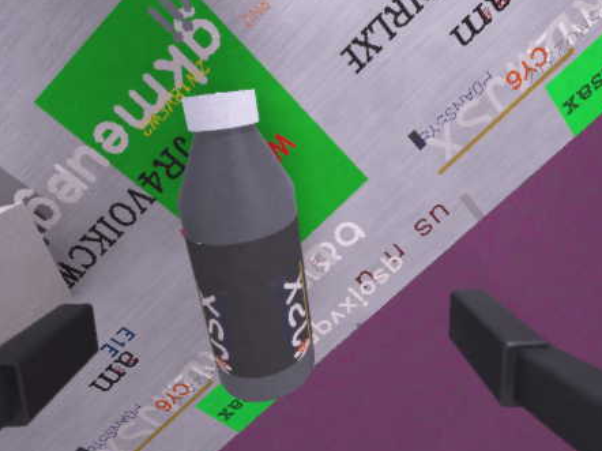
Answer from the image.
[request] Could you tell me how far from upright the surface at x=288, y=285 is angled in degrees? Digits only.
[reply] 49
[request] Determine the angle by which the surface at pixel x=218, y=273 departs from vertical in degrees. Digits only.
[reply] 65
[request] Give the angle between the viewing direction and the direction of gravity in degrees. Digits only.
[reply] 24
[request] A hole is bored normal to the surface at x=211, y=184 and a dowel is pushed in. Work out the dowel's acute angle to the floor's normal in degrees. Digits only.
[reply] 32
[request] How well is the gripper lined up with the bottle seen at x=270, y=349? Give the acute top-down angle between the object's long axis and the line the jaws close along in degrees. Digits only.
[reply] 85
